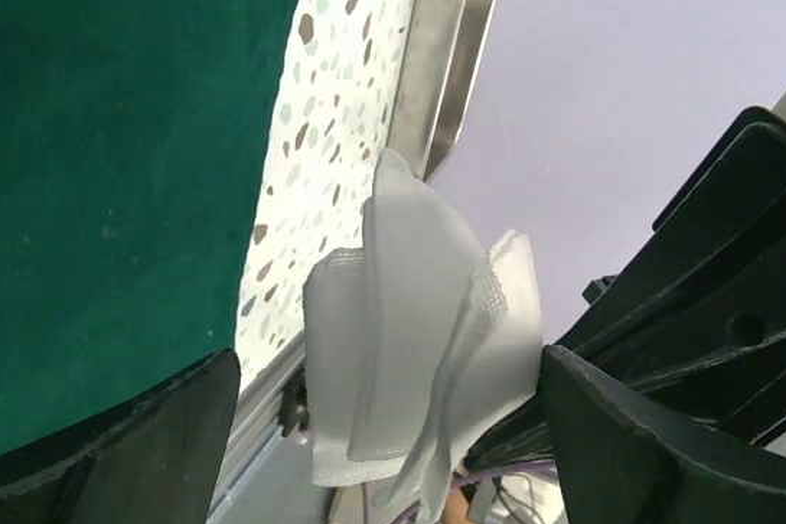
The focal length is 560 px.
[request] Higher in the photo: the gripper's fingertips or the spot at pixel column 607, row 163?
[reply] In the photo, the spot at pixel column 607, row 163 appears higher than the gripper's fingertips.
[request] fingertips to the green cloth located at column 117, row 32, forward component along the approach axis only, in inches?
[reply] Roughly 3.9 in.
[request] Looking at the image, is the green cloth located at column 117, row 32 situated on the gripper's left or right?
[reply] Easy: left.
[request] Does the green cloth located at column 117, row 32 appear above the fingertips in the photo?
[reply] Yes.
